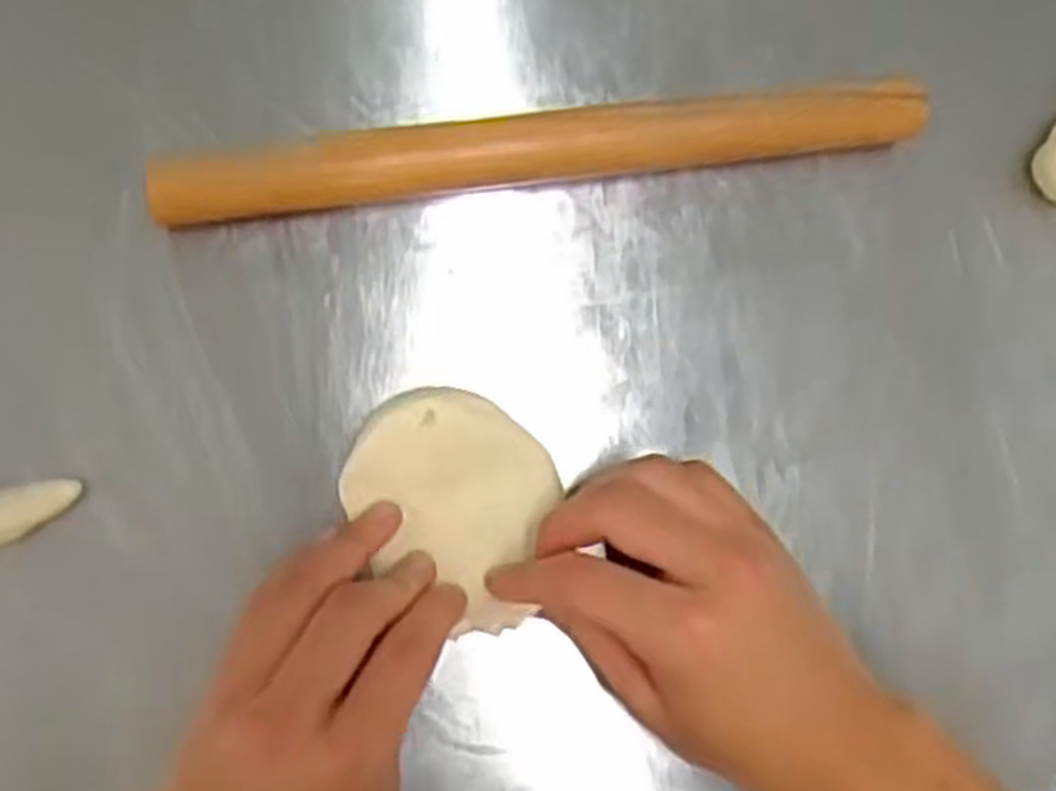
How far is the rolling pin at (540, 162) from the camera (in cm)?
43.2
